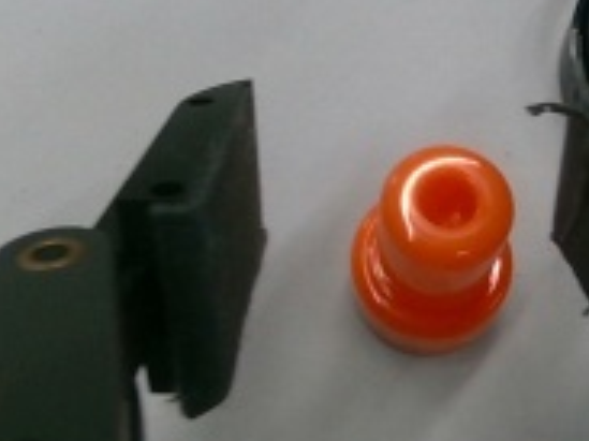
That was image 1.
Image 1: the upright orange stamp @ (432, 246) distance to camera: 8.8 cm
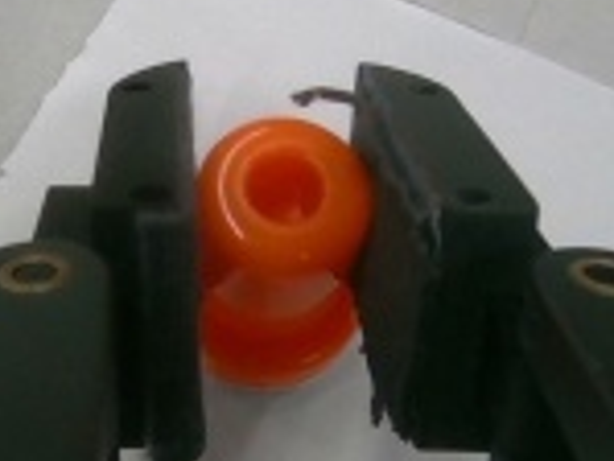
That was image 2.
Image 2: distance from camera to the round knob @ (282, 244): 9.6 cm
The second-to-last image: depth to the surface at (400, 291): 10.3 cm
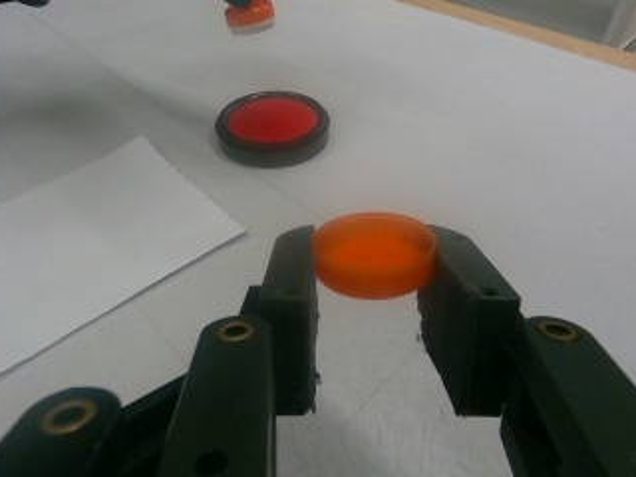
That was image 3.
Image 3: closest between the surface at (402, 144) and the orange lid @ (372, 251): the orange lid @ (372, 251)
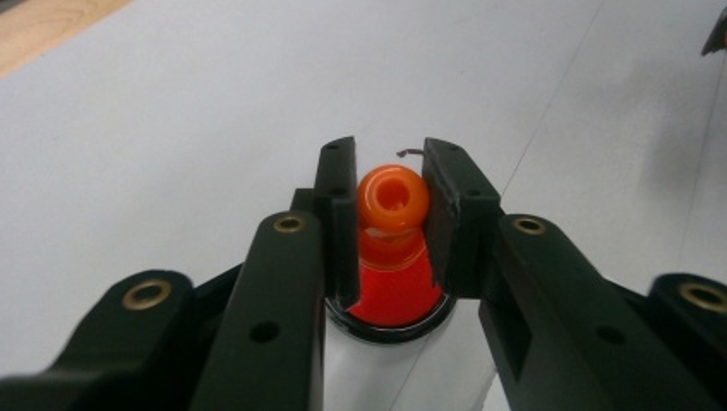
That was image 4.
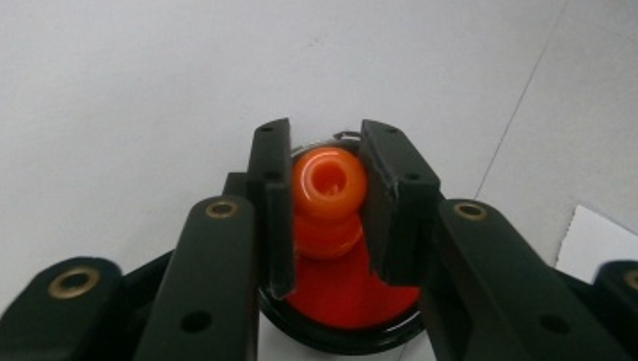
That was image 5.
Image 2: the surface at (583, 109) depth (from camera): 14.0 cm
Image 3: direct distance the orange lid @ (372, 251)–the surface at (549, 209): 15.6 cm
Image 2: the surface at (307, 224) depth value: 9.7 cm
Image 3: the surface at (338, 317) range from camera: 17.5 cm
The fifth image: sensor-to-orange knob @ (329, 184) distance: 10.3 cm
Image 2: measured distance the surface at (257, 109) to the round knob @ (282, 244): 4.0 cm
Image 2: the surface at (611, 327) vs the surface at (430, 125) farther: the surface at (430, 125)
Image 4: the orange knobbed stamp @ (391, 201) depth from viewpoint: 10.3 cm
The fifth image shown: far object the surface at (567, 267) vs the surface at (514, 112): the surface at (514, 112)
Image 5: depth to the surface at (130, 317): 6.2 cm
